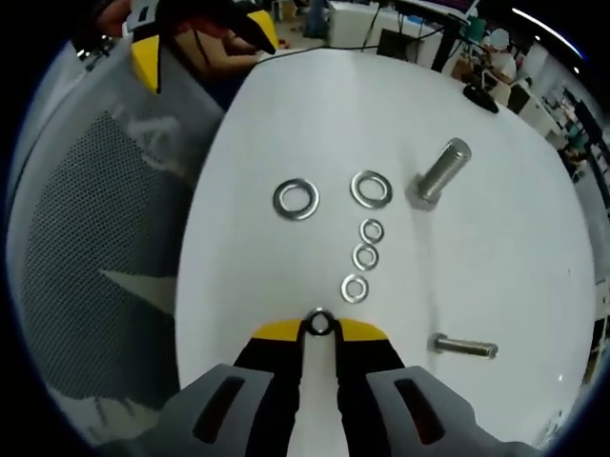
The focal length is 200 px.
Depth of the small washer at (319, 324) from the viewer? 0.123 meters.
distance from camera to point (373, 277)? About 0.134 meters from the camera.
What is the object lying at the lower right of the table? It's a metal bolt lying on its side.
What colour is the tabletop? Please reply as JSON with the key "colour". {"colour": "white"}
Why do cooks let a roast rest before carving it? Resting helps the meat hold on to its juices when it's sliced.
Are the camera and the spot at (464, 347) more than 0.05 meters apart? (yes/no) Yes.
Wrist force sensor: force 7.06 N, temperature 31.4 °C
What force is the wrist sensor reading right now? 7.06 N
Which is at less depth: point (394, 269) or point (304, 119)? Point (394, 269) is closest.
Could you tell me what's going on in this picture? A gripper with yellow-tipped fingers is holding a small metal ring over a white table with washers and two bolts on it, in a busy room.
